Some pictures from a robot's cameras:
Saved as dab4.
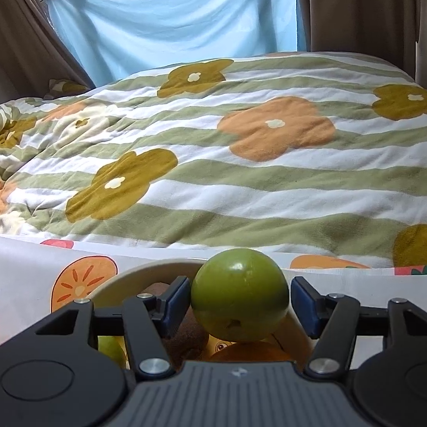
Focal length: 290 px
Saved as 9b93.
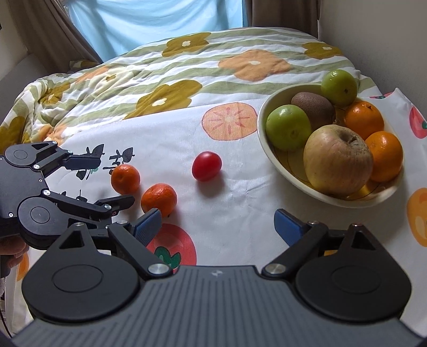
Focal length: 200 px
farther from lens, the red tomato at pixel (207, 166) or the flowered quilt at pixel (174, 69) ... the flowered quilt
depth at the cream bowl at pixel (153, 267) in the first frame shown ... 208 mm
